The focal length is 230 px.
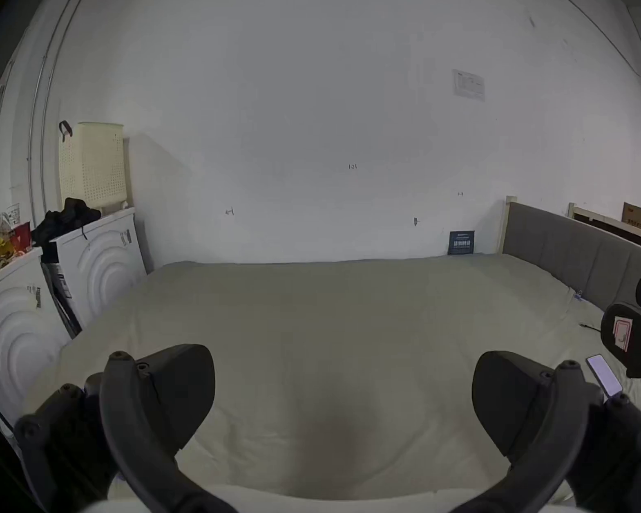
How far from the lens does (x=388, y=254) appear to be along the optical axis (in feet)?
3.96

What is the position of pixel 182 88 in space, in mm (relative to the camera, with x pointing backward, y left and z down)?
(-907, 795, -889)

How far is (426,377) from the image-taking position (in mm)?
454

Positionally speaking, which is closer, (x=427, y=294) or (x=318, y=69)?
(x=427, y=294)

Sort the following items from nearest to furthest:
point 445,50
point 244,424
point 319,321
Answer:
point 244,424
point 319,321
point 445,50

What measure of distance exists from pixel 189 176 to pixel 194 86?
1.656 feet

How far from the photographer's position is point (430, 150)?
100.9 centimetres

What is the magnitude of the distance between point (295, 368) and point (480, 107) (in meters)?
1.49

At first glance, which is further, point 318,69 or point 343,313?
point 318,69

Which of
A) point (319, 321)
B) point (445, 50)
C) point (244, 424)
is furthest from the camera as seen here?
point (445, 50)

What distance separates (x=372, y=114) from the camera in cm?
96.2

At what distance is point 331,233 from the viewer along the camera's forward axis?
117.5cm

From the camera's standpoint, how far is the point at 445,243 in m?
1.18

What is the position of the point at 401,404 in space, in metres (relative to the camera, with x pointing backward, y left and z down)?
(-0.398, -0.158, 0.311)

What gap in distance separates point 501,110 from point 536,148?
0.38 meters

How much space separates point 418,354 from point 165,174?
144.3cm

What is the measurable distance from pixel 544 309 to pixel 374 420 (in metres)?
0.72

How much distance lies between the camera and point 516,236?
962 mm

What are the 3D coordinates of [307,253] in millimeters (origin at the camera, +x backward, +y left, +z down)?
(-1215, 67, -15)

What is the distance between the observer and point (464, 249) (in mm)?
1186

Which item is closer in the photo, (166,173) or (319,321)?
(319,321)

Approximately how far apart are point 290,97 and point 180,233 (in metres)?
0.95

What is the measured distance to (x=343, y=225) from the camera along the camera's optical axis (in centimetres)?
115.8
